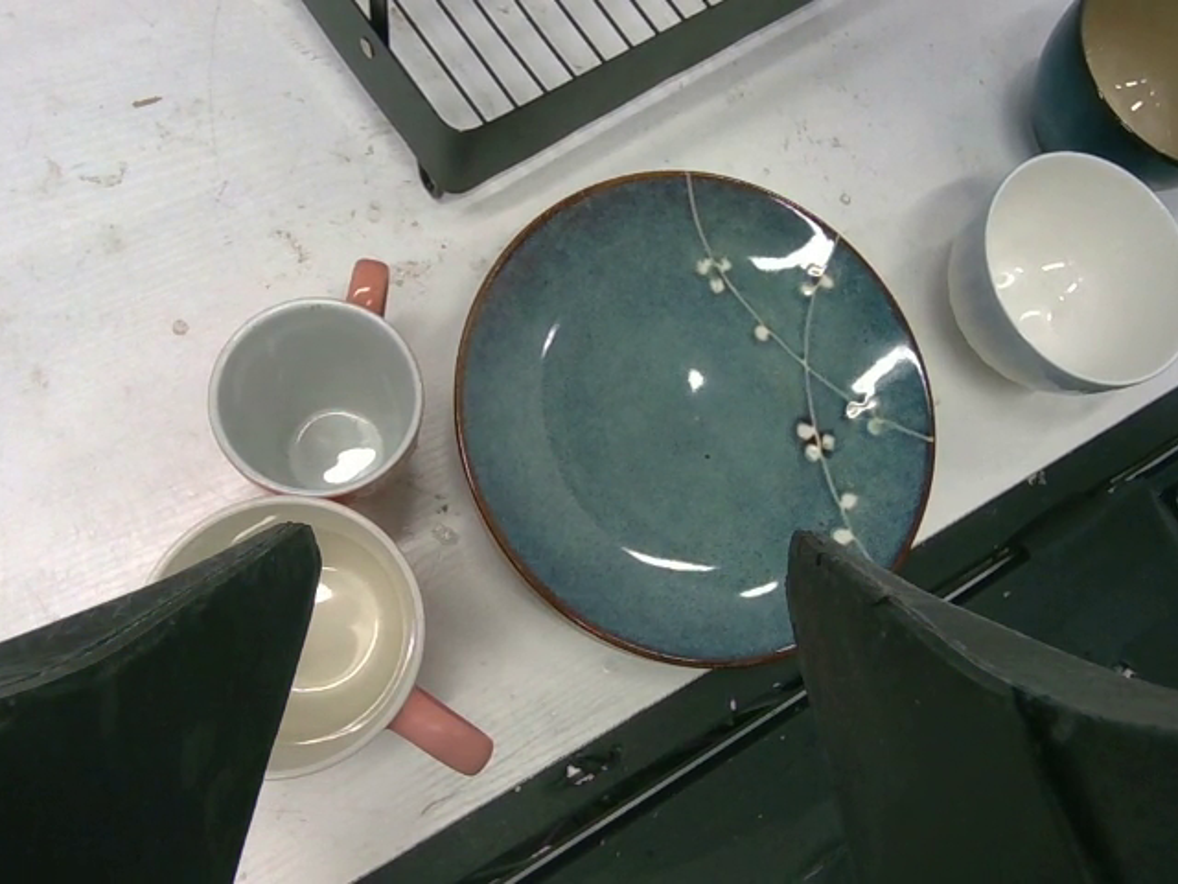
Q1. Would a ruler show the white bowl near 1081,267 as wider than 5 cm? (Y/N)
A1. Y

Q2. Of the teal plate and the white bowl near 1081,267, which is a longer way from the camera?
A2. the white bowl

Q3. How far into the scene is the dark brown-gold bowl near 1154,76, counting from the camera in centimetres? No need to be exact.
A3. around 45 cm

